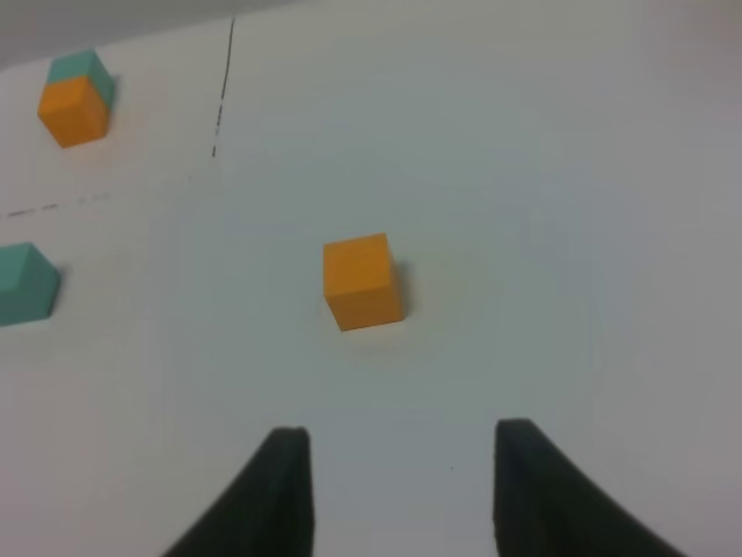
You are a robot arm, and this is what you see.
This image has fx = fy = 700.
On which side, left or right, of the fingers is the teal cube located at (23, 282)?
left

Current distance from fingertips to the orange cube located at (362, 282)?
29.1 cm

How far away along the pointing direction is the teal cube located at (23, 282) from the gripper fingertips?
35.1 cm

